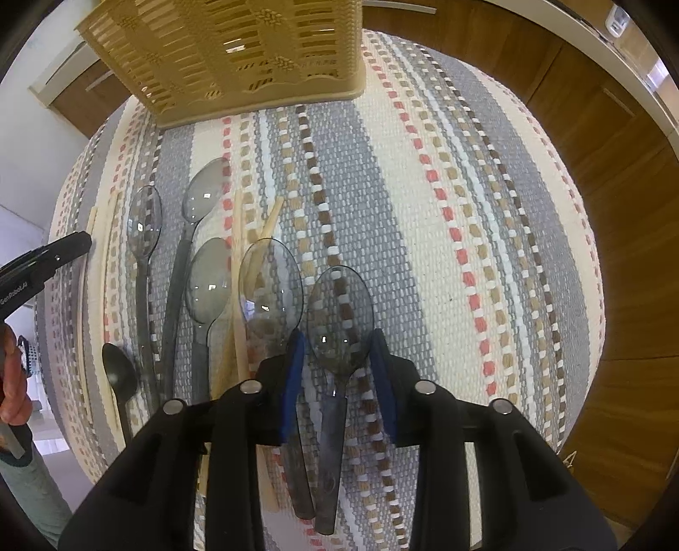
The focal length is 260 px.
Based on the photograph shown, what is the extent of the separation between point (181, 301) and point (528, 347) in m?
0.208

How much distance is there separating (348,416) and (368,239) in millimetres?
94

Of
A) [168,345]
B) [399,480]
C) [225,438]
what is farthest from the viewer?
[168,345]

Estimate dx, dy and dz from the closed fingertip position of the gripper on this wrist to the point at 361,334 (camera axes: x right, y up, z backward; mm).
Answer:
(11, 7, 0)

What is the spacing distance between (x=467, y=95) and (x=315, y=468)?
0.282 metres

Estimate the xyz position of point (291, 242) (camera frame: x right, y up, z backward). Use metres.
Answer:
(-0.025, 0.018, -0.140)

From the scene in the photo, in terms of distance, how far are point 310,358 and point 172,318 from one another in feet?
0.292

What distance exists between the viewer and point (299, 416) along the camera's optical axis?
122 millimetres

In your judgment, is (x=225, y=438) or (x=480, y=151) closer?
(x=225, y=438)

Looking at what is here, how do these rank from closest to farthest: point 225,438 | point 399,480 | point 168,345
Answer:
point 225,438 < point 399,480 < point 168,345

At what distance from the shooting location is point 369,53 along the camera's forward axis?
16.9 cm

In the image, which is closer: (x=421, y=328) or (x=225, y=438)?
(x=225, y=438)

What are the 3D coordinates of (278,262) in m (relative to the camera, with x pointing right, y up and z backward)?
(-0.032, 0.007, -0.138)

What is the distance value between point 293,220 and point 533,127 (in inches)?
8.49

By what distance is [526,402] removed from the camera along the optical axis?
11.4cm

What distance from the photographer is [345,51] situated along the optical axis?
0.385 feet

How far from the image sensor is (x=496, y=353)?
12.2 cm

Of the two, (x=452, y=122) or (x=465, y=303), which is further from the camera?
(x=452, y=122)

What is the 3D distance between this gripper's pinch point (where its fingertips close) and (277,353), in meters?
0.033

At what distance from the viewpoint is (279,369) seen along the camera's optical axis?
3.59 inches

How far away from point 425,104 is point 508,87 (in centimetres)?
34.6

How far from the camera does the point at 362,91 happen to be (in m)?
0.156

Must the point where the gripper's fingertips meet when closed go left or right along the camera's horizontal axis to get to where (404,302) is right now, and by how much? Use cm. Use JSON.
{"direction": "right", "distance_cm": 3.3}

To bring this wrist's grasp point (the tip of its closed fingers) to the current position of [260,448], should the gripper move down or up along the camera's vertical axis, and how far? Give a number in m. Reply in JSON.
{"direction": "down", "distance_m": 0.061}

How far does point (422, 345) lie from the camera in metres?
0.126

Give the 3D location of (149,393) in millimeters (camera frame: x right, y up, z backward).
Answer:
(-125, -78, -127)

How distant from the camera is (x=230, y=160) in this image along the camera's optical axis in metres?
0.153
